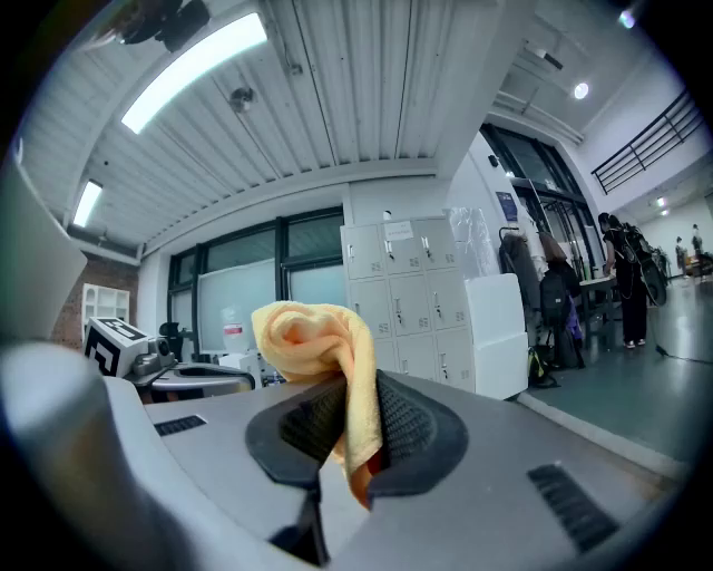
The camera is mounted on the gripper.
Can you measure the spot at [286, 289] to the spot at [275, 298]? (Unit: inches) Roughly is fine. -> 8 in
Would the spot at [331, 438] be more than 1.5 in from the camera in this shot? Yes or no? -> yes
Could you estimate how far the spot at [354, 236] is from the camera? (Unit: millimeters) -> 1327 mm
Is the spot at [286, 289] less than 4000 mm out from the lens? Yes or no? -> yes
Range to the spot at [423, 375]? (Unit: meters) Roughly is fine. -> 1.13 m
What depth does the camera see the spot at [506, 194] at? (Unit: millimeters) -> 1738 mm
